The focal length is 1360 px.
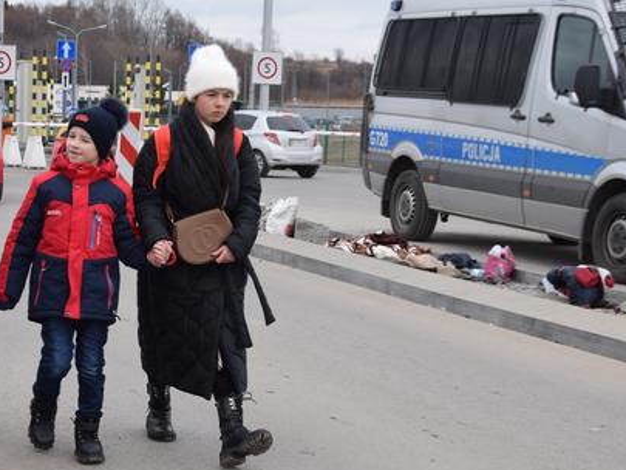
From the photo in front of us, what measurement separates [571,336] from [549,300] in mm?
1331

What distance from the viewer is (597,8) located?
12.9 m

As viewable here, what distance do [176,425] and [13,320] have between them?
10.6 ft

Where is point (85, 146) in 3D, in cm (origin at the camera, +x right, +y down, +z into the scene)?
(-98, -39, 586)

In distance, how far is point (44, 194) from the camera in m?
5.87

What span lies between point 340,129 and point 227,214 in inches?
2163

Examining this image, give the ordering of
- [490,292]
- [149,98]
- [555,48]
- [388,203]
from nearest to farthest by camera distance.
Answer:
1. [490,292]
2. [555,48]
3. [388,203]
4. [149,98]

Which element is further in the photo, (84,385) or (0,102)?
(0,102)

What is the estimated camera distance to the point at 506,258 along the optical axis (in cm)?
1263

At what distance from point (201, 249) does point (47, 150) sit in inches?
1544

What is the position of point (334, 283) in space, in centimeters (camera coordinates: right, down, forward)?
(20, 45, 1273)

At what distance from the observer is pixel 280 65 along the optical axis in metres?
30.2

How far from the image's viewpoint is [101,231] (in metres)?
5.91

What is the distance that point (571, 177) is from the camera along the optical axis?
13.1 metres

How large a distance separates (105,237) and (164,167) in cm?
40

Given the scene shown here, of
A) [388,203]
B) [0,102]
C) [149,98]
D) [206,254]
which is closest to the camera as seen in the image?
[206,254]

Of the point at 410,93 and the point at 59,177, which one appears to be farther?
the point at 410,93

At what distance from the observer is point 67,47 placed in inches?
1714

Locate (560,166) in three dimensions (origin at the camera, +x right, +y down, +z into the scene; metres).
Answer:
(2.37, -0.66, 13.29)

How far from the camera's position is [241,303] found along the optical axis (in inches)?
239

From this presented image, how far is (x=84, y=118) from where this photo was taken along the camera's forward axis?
19.2ft

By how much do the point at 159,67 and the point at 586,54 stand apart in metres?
31.1

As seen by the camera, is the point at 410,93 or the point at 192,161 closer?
the point at 192,161
